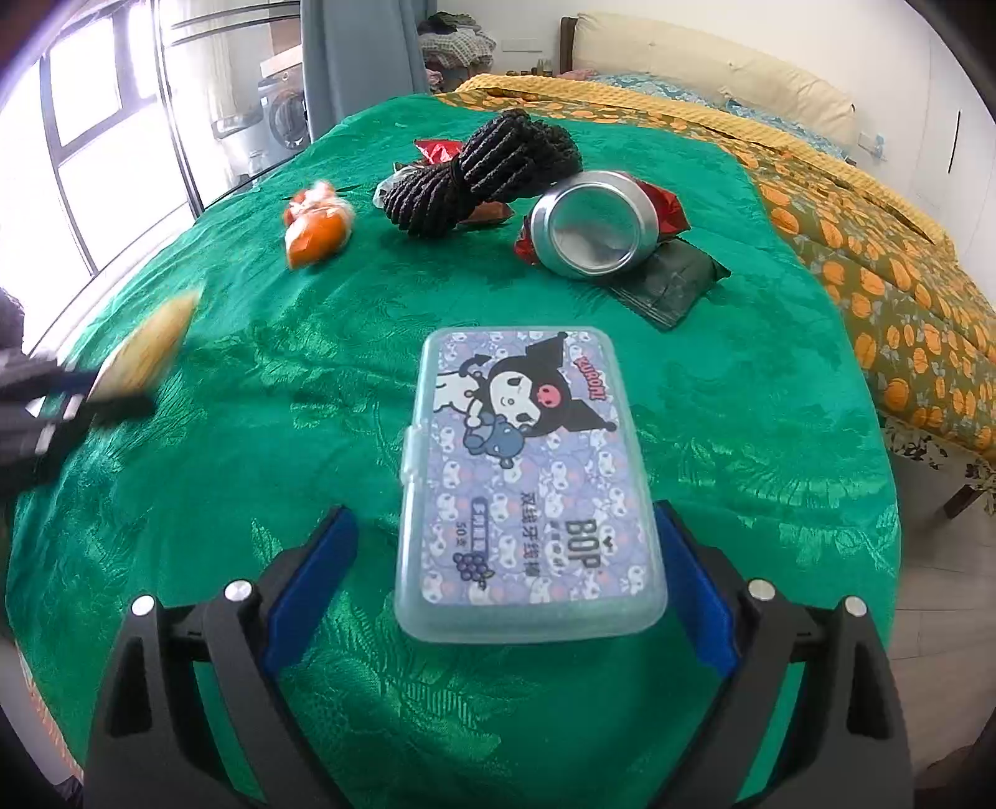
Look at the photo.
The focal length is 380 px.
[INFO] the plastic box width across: 5.7 cm.
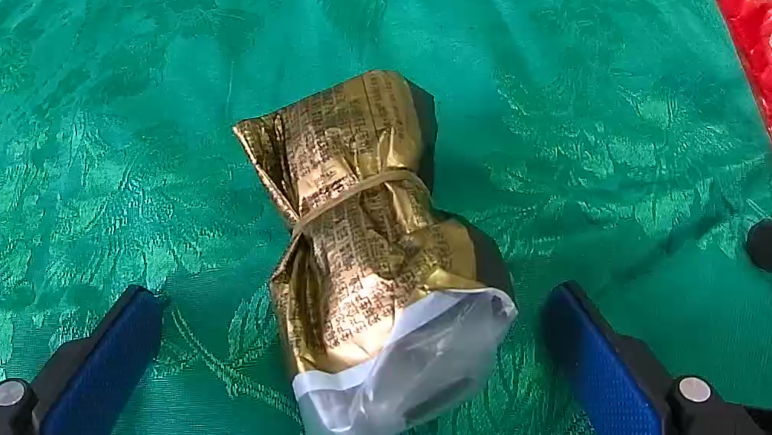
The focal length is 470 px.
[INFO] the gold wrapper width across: 4.4 cm.
